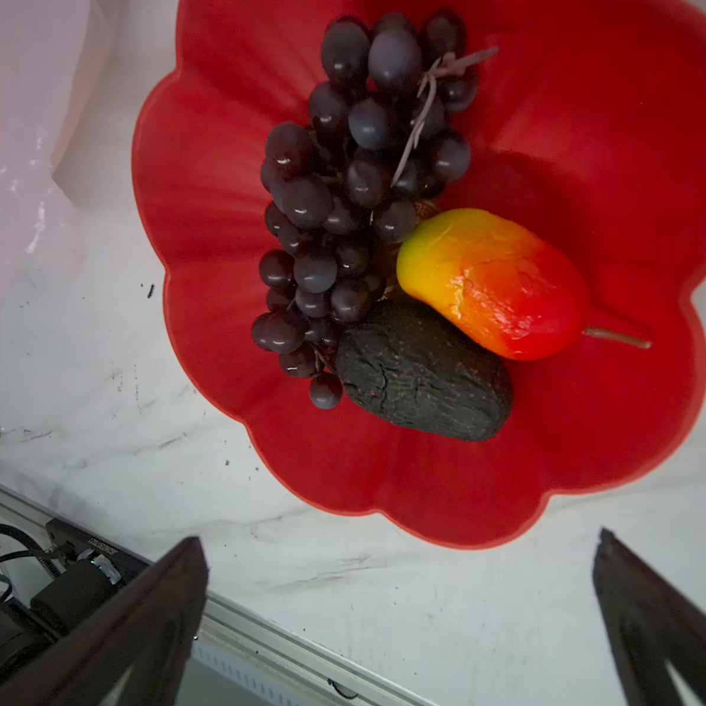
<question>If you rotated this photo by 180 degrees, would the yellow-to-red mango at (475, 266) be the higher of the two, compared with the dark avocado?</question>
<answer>no</answer>
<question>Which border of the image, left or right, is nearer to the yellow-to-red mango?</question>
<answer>right</answer>
